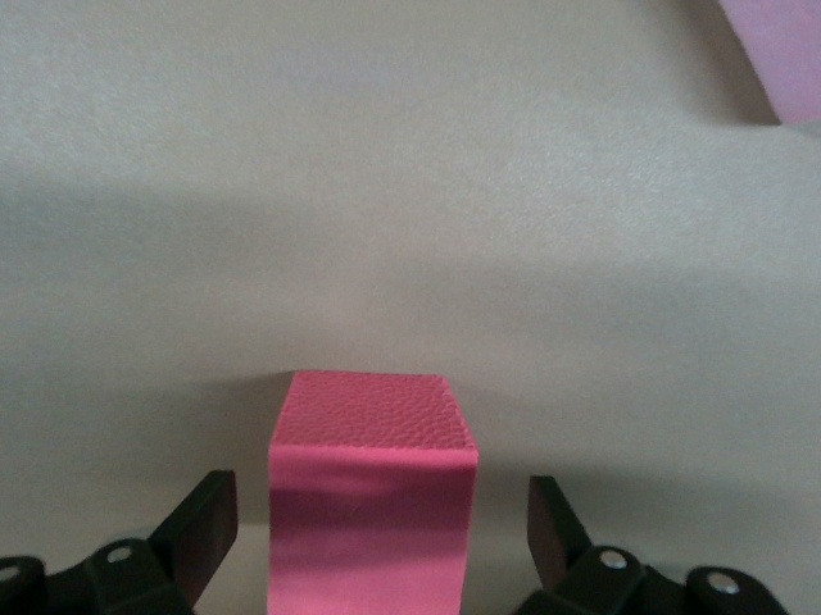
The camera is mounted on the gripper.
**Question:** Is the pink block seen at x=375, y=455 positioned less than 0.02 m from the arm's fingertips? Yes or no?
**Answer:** no

